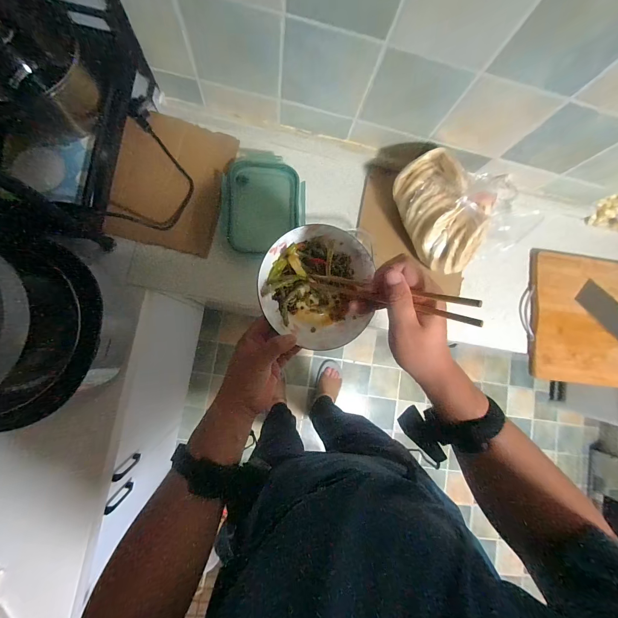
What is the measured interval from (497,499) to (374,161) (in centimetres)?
63.8

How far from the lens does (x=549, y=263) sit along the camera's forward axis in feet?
2.272

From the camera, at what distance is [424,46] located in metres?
0.425

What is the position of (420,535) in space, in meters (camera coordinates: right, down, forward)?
(0.154, 0.315, 0.407)

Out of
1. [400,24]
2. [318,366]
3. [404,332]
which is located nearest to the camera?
[404,332]

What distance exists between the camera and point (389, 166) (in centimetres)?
65.4

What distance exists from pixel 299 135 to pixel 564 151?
1.715 ft

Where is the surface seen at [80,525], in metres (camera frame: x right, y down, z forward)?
(-0.414, 0.392, 0.531)

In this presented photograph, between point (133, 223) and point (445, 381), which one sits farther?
point (133, 223)

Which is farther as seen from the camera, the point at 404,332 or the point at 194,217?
the point at 194,217

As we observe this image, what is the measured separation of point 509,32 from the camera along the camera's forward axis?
0.387m

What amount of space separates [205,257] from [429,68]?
1.666 feet

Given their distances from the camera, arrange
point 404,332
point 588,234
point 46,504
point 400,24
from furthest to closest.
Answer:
point 588,234 > point 46,504 > point 400,24 > point 404,332

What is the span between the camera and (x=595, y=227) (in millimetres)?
745

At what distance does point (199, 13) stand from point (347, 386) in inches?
54.94

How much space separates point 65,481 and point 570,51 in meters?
1.051

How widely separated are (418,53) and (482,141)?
0.228m

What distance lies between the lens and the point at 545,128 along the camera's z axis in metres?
0.524

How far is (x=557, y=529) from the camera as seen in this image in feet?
1.005

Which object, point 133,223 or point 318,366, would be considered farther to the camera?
point 318,366

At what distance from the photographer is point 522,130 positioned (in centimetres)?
53.2

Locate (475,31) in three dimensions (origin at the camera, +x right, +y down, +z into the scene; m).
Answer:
(0.224, -0.373, 0.394)

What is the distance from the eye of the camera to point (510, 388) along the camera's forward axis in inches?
60.32
